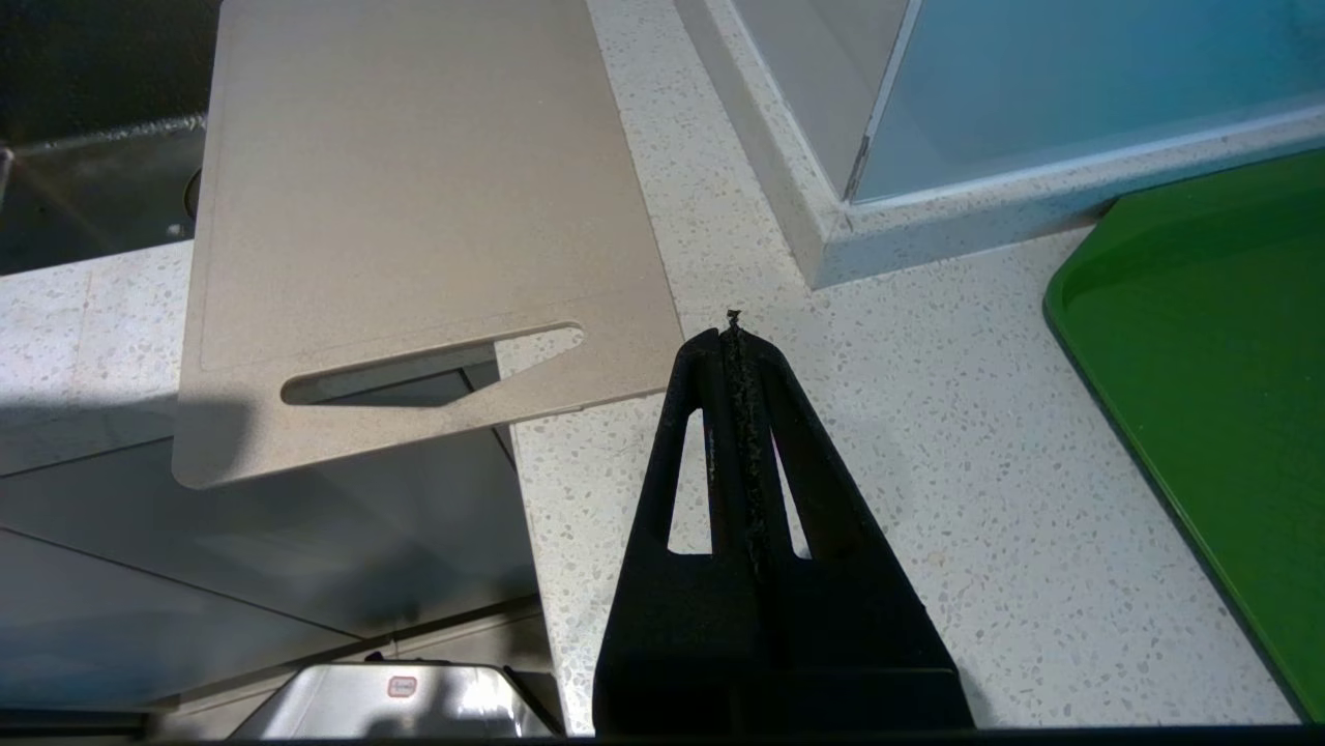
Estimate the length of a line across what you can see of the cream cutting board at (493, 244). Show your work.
Actual size ≈ 26.8 cm
Endpoints: (195, 244), (657, 244)
Size in pixels = 657 − 195 = 462 px
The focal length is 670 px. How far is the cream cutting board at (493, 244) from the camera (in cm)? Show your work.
Distance from the camera = focal length × actual size / size in pixels = 670 × 26.8 / 462 = 38.9 cm
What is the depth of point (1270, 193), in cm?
37.3
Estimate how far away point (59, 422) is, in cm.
34.3
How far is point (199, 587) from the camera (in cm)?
62.6
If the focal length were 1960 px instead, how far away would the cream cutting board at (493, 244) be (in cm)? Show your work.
Distance from the camera = focal length × actual size / size in pixels = 1960 × 26.8 / 462 = 113.7 cm
